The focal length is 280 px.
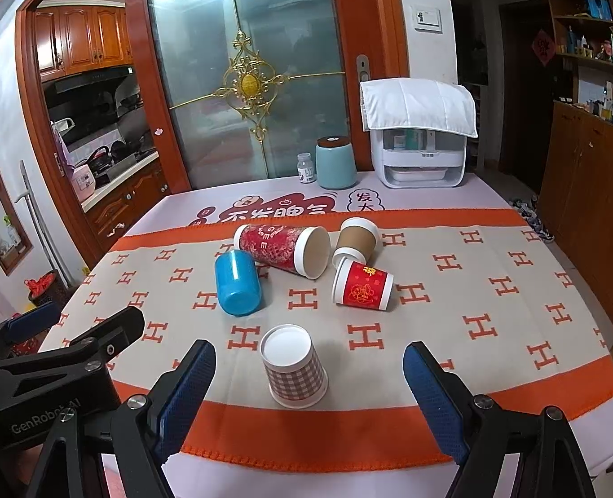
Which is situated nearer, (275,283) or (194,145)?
(275,283)

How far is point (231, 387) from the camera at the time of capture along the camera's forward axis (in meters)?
0.318

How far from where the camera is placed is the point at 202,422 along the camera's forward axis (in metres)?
0.277

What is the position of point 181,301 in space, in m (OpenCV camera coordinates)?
(-0.232, 0.093, 0.468)

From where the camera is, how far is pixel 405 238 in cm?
53.3

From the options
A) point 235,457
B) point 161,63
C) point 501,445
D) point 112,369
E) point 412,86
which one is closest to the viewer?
point 501,445

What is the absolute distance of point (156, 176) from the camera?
1955mm

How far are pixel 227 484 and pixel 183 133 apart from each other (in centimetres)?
102.5

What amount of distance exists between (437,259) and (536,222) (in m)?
2.090

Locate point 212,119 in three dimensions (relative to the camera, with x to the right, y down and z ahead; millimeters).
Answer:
(-326, -458, 847)

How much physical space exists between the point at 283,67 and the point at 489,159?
3229mm

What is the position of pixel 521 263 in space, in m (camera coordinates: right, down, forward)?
(0.420, 0.018, 0.420)

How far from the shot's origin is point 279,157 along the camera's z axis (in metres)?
0.927

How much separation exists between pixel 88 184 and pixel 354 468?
191.4 centimetres

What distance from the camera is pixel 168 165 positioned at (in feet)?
3.018

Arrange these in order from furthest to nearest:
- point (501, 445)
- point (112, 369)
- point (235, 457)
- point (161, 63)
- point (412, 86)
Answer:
point (161, 63) > point (412, 86) > point (112, 369) > point (235, 457) > point (501, 445)

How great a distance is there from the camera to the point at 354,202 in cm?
68.9

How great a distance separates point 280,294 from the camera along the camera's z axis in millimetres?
450

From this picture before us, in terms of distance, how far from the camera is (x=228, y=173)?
38.22 inches

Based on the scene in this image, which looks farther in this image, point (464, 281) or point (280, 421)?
point (464, 281)

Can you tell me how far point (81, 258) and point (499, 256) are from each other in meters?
1.864

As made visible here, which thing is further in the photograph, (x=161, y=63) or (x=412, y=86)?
(x=161, y=63)

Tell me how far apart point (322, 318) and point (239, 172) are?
0.740 metres
